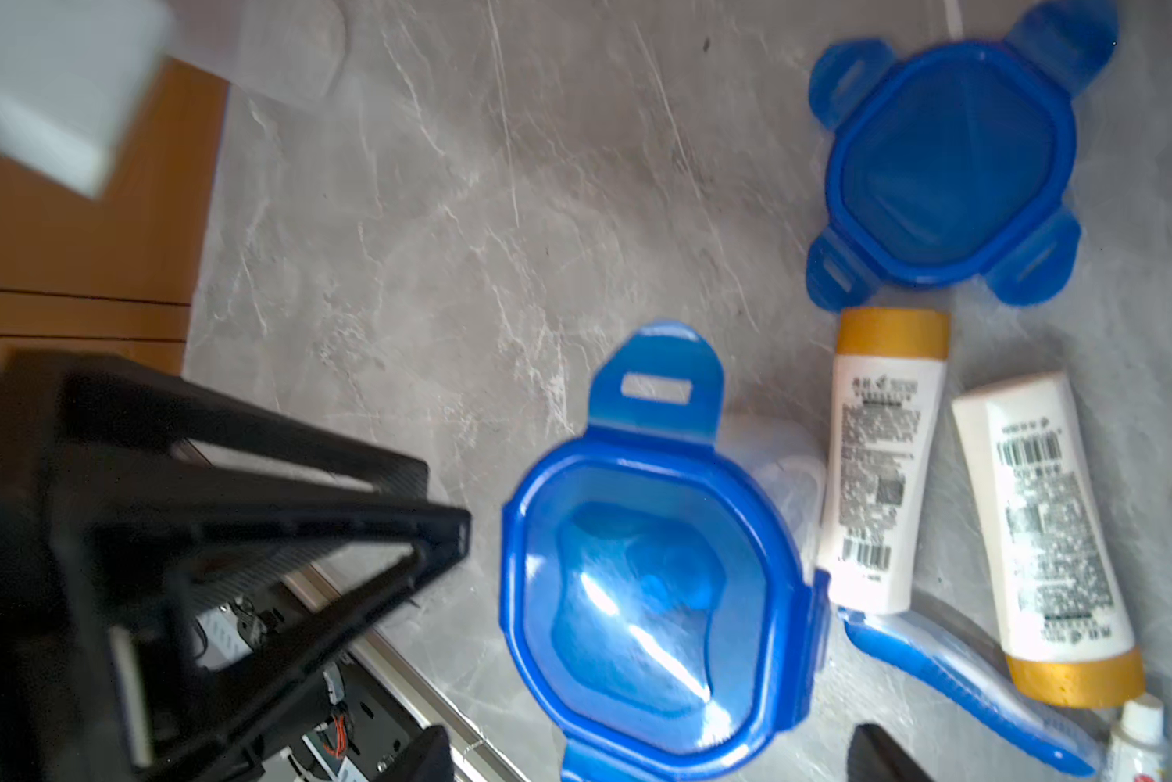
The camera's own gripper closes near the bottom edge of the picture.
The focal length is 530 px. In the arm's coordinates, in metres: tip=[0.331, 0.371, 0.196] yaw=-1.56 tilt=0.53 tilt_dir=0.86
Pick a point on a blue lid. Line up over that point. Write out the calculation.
Blue lid: pixel (659, 607)
Spot straight below the gripper: (708, 667)
Error right in the image ≈ -0.013 m
Error up in the image ≈ 0.012 m
Image right, in the arm's axes = (cos(yaw), sin(yaw)) = (cos(-1.56), sin(-1.56)) = (0.011, -1.000)
Image up, in the arm's axes = (-sin(yaw), cos(yaw)) = (1.000, 0.011)
Move = error right · image right + error up · image up = -0.013 · (0.011, -1.000) + 0.012 · (1.000, 0.011) = (0.012, 0.013) m
New position = tip + move = (0.331, 0.371) + (0.012, 0.013) = (0.343, 0.384) m
Distance to move = √(0.012² + 0.013²) = 0.018 m
Already lined up (within 0.02 m)? 0.018 < 0.02, so yes
